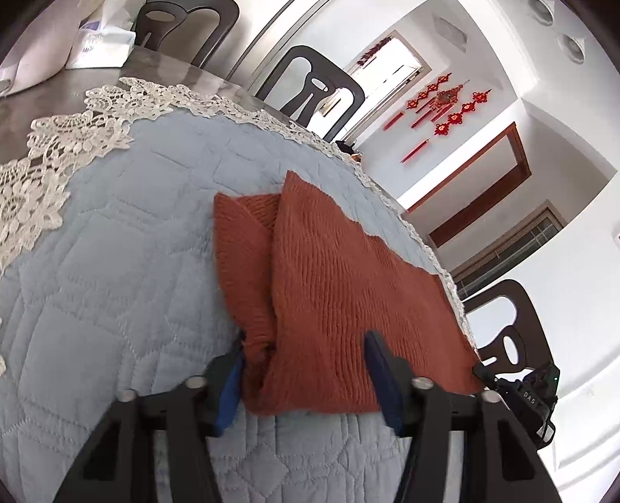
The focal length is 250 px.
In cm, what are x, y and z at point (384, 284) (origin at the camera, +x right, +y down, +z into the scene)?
(7.3, 3.2, 23.0)

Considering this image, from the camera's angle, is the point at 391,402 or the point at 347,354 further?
the point at 347,354

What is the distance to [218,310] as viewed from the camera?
0.122 metres

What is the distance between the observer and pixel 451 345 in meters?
0.266

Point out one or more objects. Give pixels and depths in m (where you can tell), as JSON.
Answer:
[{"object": "blue quilted mat", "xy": [111, 295], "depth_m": 0.086}, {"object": "rust-orange knitted garment", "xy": [335, 299], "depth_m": 0.163}, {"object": "dark table", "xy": [27, 111]}]

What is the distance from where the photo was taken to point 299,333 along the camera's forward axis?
0.399ft

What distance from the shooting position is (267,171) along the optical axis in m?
0.240

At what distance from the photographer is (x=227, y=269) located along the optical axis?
0.425 ft

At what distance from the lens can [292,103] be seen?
89.4 centimetres

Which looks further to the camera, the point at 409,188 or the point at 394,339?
the point at 409,188

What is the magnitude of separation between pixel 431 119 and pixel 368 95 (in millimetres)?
1327

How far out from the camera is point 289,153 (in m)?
0.307

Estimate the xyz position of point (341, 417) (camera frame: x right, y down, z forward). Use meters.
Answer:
(0.020, 0.102, 0.127)

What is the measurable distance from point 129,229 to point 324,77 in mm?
1029

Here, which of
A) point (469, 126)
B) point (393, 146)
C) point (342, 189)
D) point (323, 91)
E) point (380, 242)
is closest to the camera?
point (380, 242)

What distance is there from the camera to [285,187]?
20.8 centimetres

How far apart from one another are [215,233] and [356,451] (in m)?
0.162

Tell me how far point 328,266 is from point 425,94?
3497 millimetres
